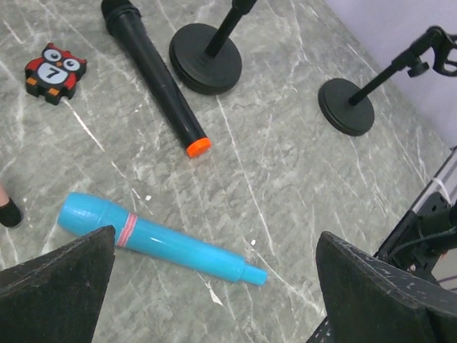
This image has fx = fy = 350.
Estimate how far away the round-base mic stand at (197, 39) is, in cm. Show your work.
Real size ≈ 9.9 cm
Edges: (174, 35), (237, 48)
Size in the image = √((237 − 174)² + (48 − 35)²) = 64 px
Depth = focal length × real size ÷ size in the image = 350 × 9.9 ÷ 64 = 54.1 cm
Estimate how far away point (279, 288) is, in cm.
43.6
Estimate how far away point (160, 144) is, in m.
0.447
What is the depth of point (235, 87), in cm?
53.7
